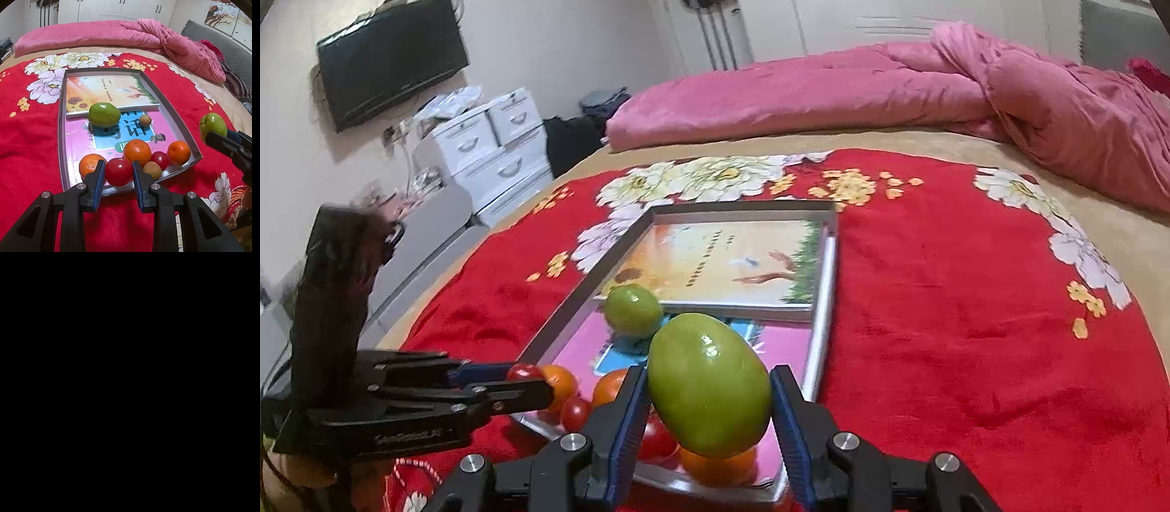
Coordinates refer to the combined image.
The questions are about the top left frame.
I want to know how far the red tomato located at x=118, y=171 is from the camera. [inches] about 4.1 in
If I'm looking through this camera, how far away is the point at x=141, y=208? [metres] about 0.062 m
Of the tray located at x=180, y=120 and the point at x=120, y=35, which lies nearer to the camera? the tray located at x=180, y=120
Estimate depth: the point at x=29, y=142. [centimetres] about 15.7 cm
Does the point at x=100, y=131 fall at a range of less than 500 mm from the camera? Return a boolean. true
